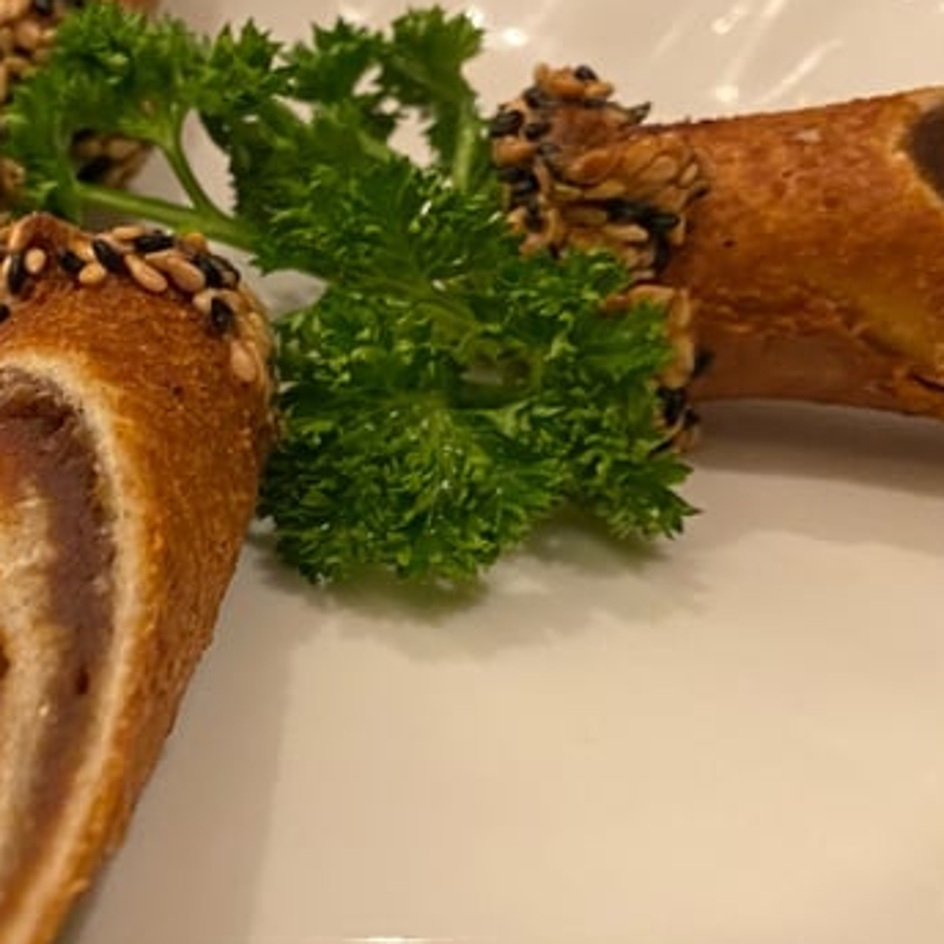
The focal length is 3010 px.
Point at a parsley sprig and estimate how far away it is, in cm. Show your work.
Location: (399, 275)
Edges: (102, 1), (613, 533)
Size in pixels = sqrt((613 - 102)**2 + (533 - 1)**2) = 738 px
True size ~ 8.7 cm
Distance from the camera = focal length * true size / size in pixels = 3010 * 8.7 / 738 = 35.5 cm
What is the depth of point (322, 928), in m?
0.296
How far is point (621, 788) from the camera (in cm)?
31.3
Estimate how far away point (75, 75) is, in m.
0.376
